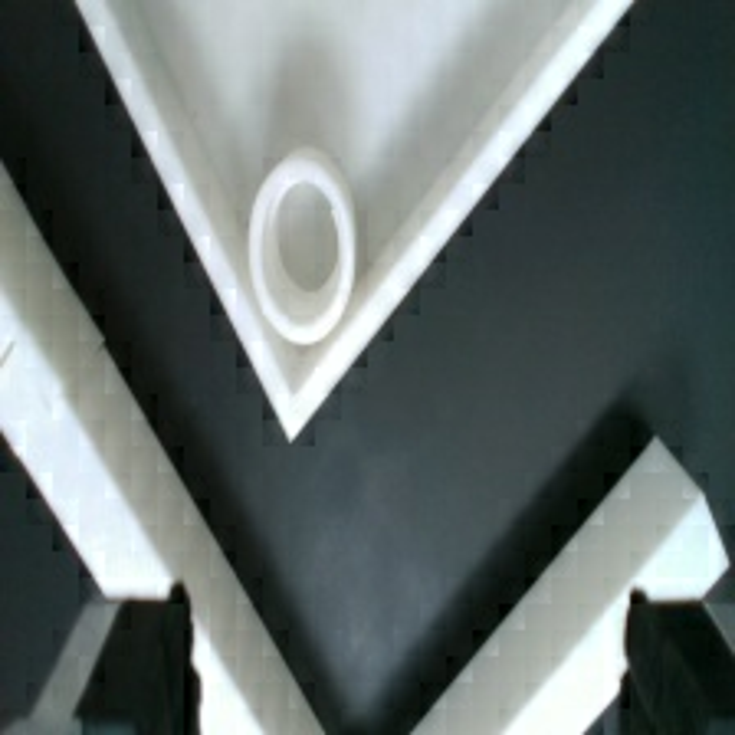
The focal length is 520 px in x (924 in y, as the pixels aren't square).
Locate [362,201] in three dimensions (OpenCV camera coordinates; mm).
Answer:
(-4, -32, 181)

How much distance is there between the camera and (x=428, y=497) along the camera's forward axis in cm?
20.4

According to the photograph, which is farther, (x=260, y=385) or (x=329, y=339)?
(x=260, y=385)

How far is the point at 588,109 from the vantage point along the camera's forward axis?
182mm

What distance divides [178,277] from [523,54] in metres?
0.128

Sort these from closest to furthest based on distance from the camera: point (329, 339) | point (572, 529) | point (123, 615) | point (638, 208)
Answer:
1. point (123, 615)
2. point (329, 339)
3. point (638, 208)
4. point (572, 529)

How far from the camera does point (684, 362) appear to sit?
0.655ft

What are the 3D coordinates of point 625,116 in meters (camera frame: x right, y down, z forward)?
(0.089, -0.049, 0.183)

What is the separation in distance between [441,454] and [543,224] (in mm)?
61

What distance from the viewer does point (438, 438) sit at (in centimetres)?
20.0

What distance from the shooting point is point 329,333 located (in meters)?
0.168

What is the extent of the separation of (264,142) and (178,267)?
4.1 cm

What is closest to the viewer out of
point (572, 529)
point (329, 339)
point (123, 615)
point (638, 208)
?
point (123, 615)

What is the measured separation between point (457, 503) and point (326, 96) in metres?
0.100

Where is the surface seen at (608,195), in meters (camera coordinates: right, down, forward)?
(0.085, -0.034, 0.188)

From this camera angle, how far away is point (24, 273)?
16.8cm

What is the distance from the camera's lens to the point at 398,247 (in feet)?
0.555

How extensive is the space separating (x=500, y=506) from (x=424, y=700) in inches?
2.26

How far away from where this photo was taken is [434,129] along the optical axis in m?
0.178

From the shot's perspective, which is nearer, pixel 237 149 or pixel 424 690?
pixel 237 149

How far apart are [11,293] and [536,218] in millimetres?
174

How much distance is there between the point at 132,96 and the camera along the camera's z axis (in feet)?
0.486

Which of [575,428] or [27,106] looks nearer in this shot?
[27,106]
